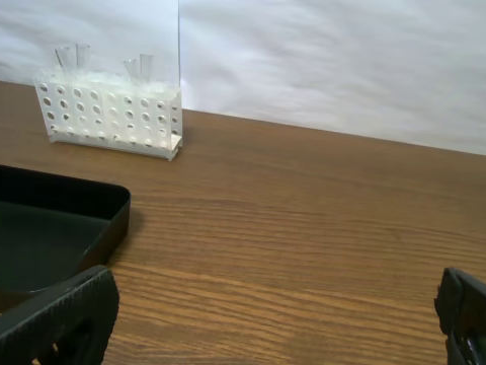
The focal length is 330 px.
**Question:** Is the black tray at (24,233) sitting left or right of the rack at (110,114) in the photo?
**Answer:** Left.

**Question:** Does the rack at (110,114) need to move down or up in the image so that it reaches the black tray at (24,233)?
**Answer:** Down.

